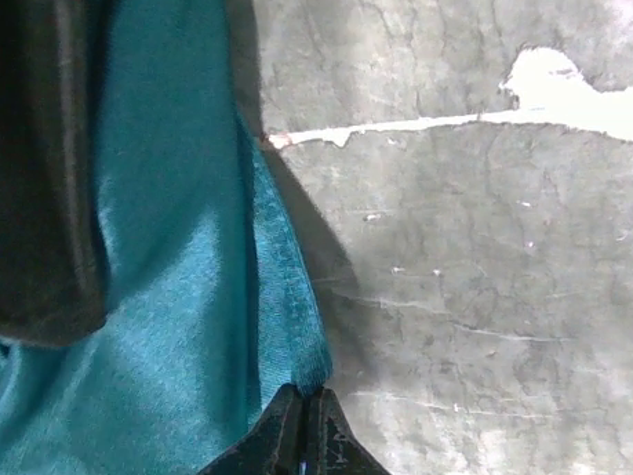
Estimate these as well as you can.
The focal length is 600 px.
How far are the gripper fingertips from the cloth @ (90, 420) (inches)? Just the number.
2.5

